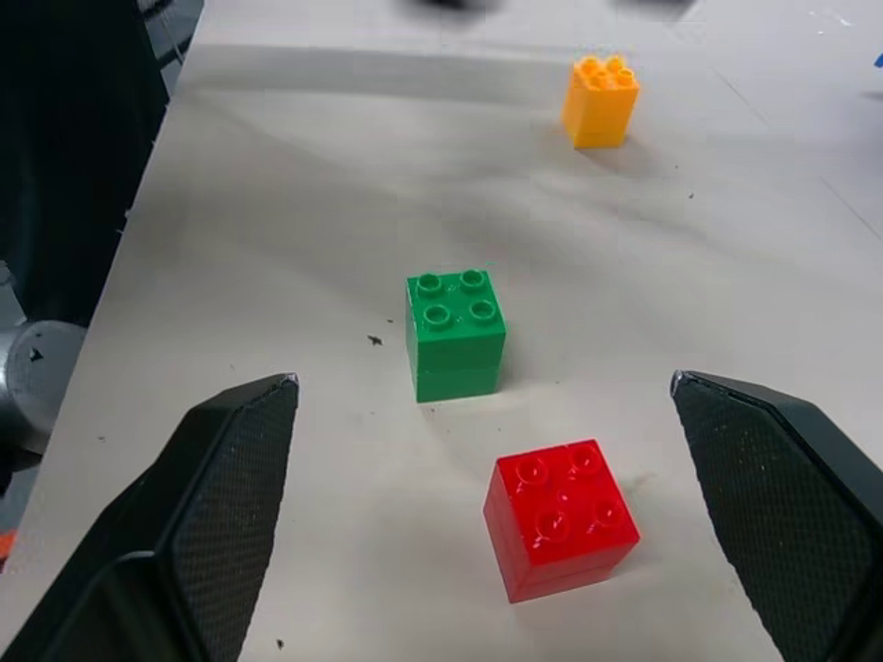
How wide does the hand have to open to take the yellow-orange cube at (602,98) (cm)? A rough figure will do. 4 centimeters or so.
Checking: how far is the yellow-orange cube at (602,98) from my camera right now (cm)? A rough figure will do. 29 centimeters, roughly.
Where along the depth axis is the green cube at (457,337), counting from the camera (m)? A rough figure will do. Looks like 0.18 meters.
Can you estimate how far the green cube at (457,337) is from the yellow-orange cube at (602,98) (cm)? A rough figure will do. 19 centimeters
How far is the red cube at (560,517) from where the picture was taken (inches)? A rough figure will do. The camera is 5 inches from the red cube at (560,517).
